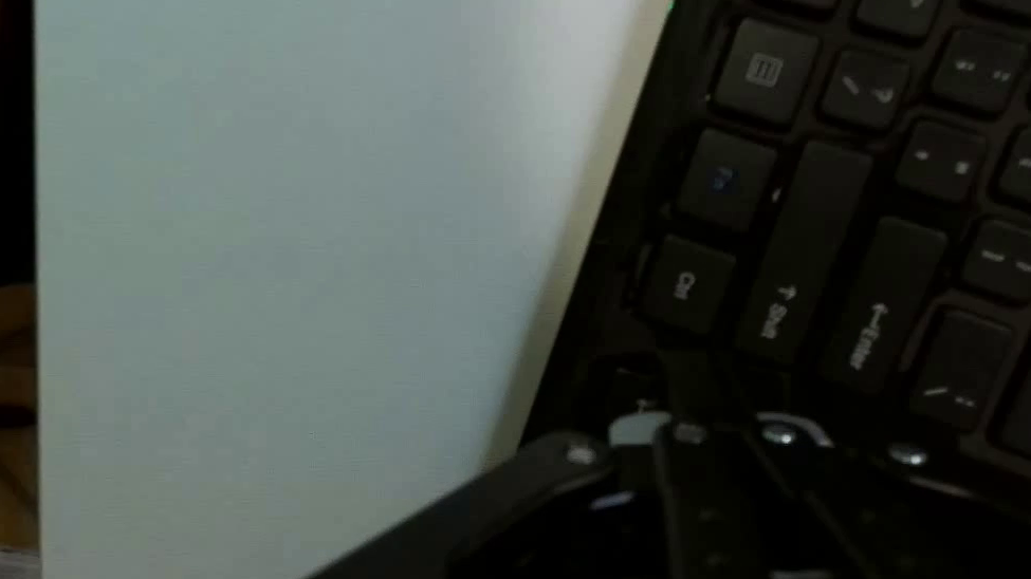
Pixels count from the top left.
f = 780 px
In camera coordinates, the Ctrl key at 685,285 has a depth of 169 mm.
A grasp on the Ctrl key at 685,285 requires a jaw opening of about 18 mm.
In the real scene, the slim black rectangular keyboard at 905,222 and the Ctrl key at 685,285 are separated by 46 mm, point to point.
From where the picture was taken, the slim black rectangular keyboard is about 159 mm away.
